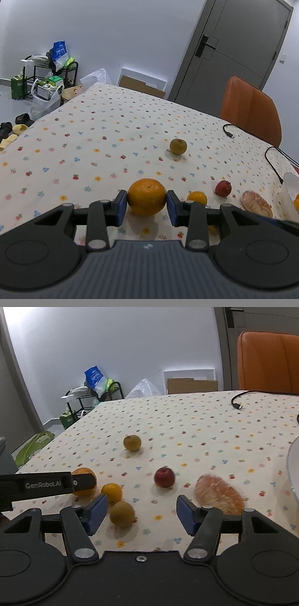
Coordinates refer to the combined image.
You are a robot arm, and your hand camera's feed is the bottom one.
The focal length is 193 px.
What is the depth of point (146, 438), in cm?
33.0
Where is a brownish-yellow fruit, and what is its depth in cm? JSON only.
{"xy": [121, 513], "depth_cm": 18.5}
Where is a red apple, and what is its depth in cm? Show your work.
Pixel: (164, 476)
Edge pixels: (164, 466), (164, 488)
Span in the image = 488 - 466 = 22 px
Actual span ~ 2.5 cm
Depth = focal length * actual span / span in the image = 193 * 2.5 / 22 = 21.9 cm
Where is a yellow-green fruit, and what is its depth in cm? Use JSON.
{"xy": [131, 442], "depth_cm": 29.9}
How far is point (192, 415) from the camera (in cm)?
36.9
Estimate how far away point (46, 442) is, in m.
2.249
